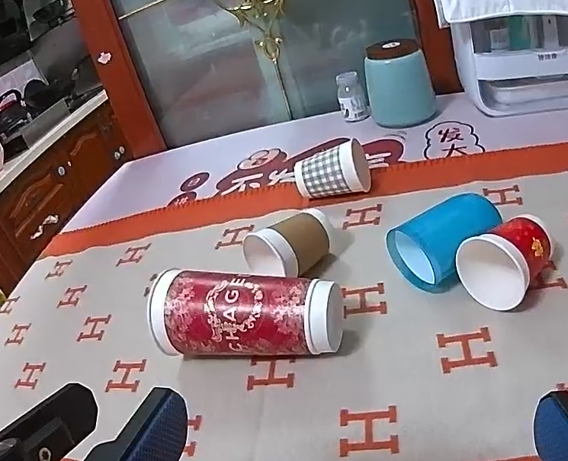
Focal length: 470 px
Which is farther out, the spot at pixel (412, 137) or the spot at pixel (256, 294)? The spot at pixel (412, 137).
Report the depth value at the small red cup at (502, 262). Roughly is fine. Roughly 38 cm.
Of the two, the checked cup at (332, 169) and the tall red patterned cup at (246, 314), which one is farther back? The checked cup.
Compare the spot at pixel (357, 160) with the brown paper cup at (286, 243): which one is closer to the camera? The brown paper cup at (286, 243).
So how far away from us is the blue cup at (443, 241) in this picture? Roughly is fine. Roughly 42 cm.
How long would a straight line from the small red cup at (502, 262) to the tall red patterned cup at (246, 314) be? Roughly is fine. Roughly 23 cm.
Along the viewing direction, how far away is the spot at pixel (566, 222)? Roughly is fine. Roughly 46 cm.
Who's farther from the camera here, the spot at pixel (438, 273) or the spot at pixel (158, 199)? The spot at pixel (158, 199).
